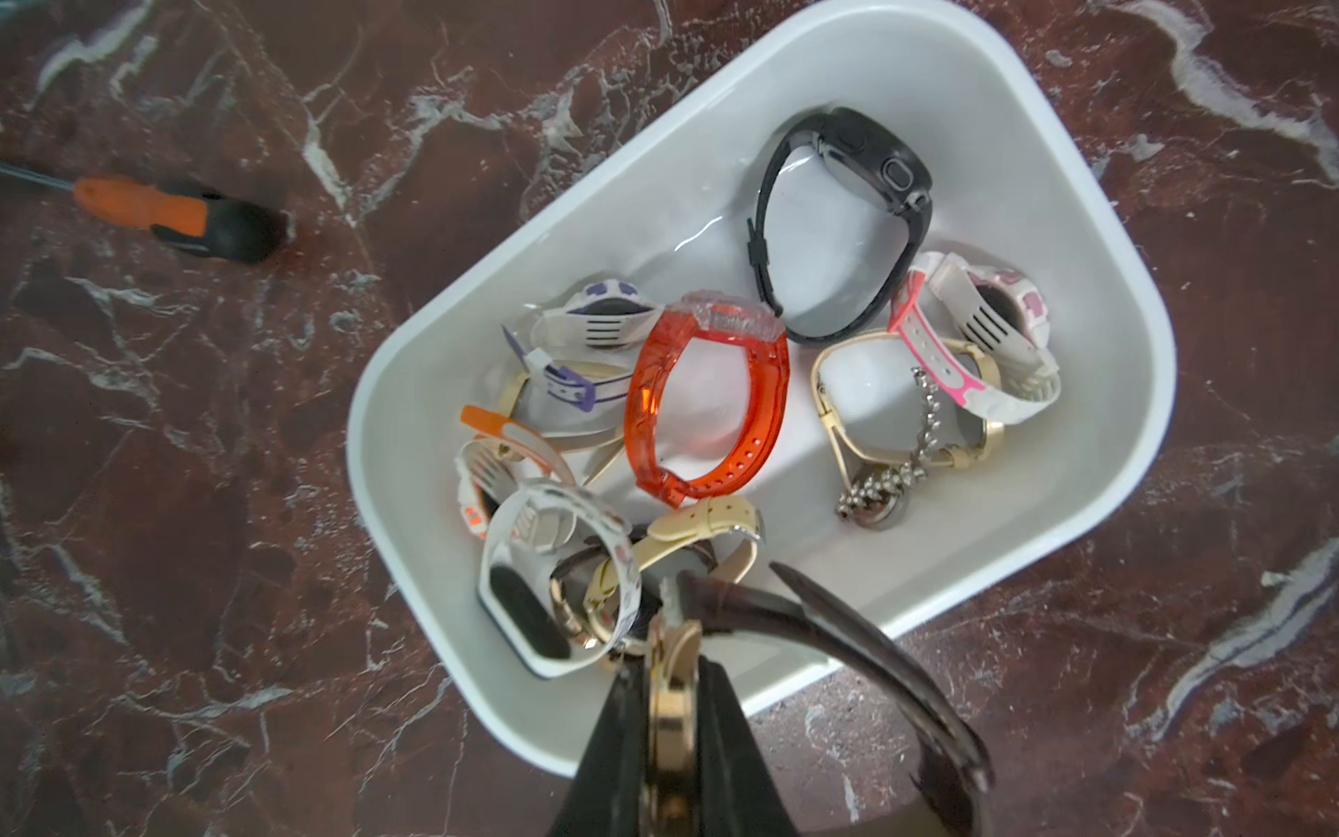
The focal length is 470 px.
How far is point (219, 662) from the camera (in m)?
0.259
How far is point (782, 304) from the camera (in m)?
0.201
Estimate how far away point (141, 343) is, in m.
0.250
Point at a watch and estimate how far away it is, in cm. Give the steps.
Pixel: (718, 318)
Opposite edges: (685, 499), (730, 295)
Size in pixels = √((730 - 685)² + (499 - 295)²) = 209 px
Actual size ≈ 7.3 cm
Distance = focal length · actual size / size in pixels = 470 · 7.3 / 209 = 16.4 cm
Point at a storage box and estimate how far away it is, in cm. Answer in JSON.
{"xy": [909, 62], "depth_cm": 14.3}
